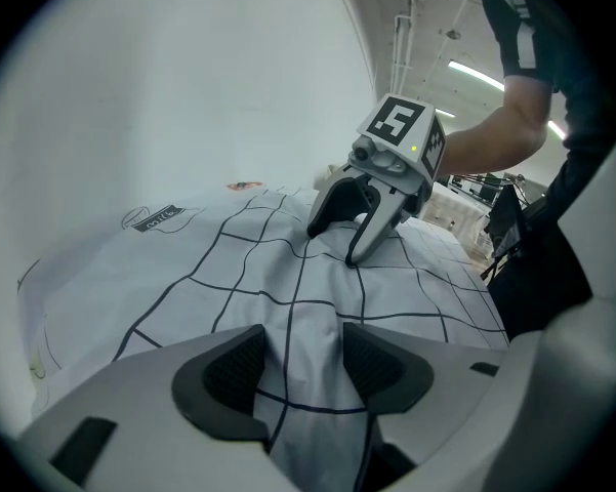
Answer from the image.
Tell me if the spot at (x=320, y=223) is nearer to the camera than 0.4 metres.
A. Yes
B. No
A. Yes
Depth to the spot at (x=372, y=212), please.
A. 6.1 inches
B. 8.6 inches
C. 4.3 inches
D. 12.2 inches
A. 6.1 inches
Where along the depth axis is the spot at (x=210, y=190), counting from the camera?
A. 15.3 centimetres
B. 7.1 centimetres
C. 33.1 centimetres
C. 33.1 centimetres
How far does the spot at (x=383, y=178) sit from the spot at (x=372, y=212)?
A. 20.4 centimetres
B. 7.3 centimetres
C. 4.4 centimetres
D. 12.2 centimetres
C. 4.4 centimetres
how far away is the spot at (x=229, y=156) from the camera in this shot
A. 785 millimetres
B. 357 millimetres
B. 357 millimetres
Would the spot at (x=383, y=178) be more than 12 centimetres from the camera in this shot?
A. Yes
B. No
A. Yes
